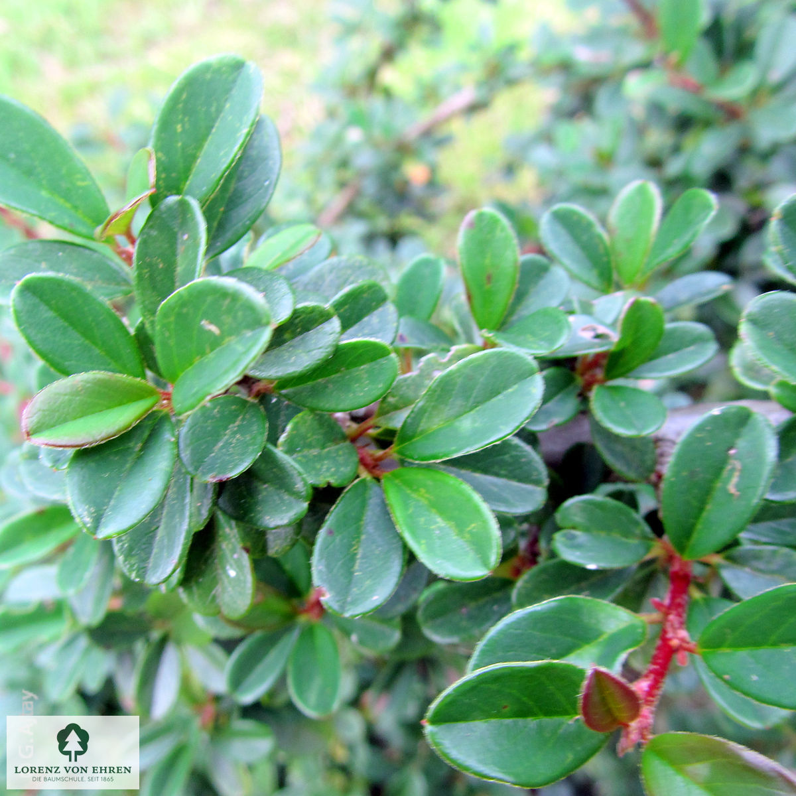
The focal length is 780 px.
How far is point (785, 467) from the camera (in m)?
0.096
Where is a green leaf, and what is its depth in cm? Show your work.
Location: (513, 721)
Edges: (426, 724), (606, 735)
Size in the image = sqrt((606 - 426)^2 + (735 - 724)^2) = 180 px
Physical size ≈ 1.9 cm
Depth = focal length * physical size / size in the image = 780 * 1.9 / 180 = 8.2 cm
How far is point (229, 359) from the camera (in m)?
0.079
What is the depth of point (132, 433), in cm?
8.8
